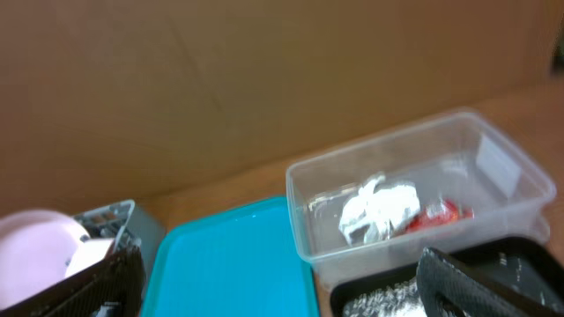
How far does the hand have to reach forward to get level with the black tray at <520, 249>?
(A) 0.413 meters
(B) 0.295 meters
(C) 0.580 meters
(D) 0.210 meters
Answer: (D) 0.210 meters
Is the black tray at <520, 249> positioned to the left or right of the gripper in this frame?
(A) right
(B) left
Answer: (A) right
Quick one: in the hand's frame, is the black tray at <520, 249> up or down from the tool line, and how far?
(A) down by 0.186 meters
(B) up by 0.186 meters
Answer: (A) down by 0.186 meters
